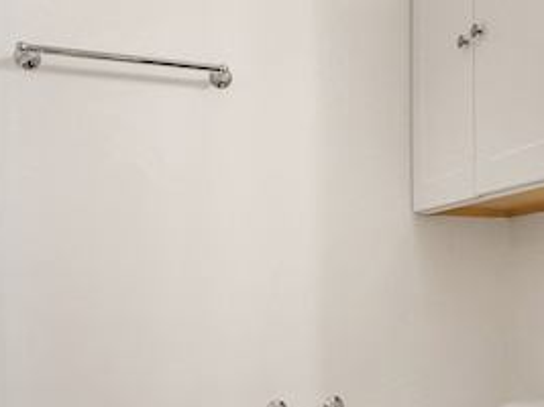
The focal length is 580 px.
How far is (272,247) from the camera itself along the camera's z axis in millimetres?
1642

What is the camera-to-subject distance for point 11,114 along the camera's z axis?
1.60 m

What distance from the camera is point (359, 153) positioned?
1.72m

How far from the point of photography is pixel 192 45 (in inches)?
65.9

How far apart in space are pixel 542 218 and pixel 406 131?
0.49 metres

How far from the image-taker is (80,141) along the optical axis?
5.27 feet

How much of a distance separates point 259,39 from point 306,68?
14 cm

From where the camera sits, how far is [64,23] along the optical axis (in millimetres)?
1639

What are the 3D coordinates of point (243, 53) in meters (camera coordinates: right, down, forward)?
(-0.06, -0.40, 1.69)

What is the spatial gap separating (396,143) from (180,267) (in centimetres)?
71

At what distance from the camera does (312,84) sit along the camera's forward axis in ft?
5.63

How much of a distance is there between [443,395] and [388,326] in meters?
0.29

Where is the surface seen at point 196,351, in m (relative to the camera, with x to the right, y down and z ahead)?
(-0.19, 0.39, 1.58)

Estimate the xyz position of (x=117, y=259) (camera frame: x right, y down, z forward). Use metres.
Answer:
(-0.37, 0.15, 1.58)

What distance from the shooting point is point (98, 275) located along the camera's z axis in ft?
5.16

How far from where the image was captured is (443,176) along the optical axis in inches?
59.5

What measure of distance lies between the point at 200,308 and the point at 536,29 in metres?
1.06

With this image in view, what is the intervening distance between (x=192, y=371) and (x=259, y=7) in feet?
3.30
